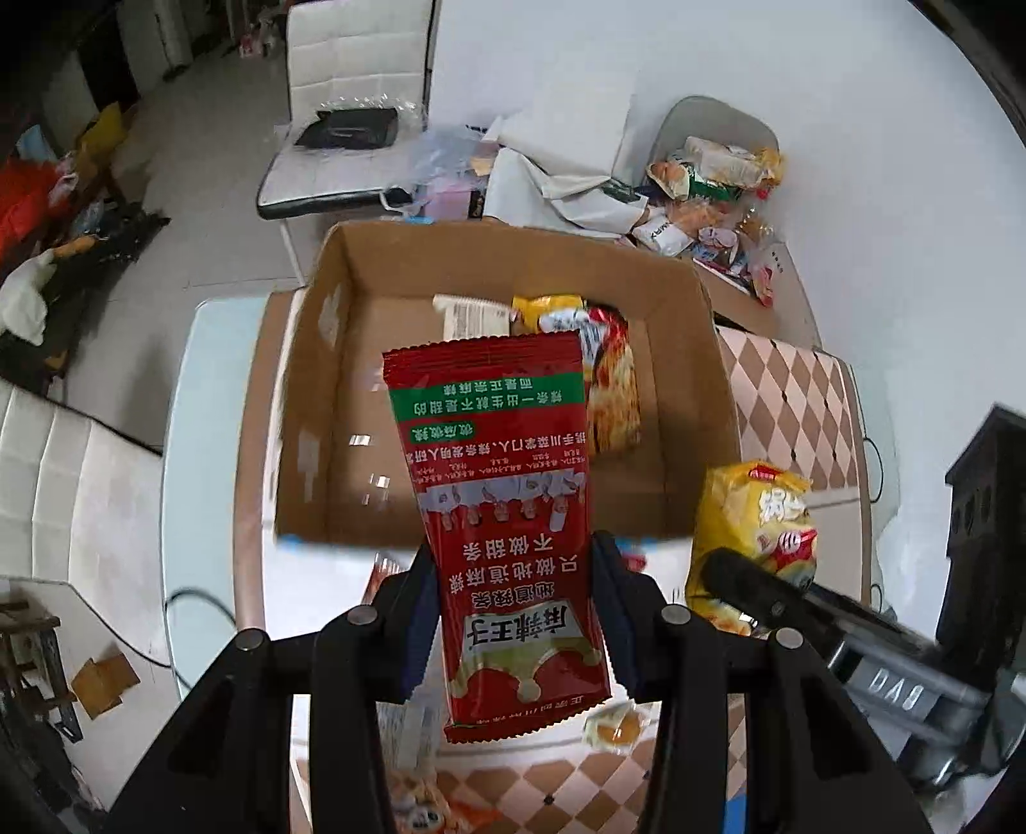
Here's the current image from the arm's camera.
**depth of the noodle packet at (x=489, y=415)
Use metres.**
Estimated at 0.099 m.

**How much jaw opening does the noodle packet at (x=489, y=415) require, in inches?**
Approximately 1.7 in.

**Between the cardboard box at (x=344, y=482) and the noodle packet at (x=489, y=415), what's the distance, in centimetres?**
Estimated: 25.0 cm.

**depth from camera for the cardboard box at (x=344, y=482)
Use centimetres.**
Close to 30.6 cm.

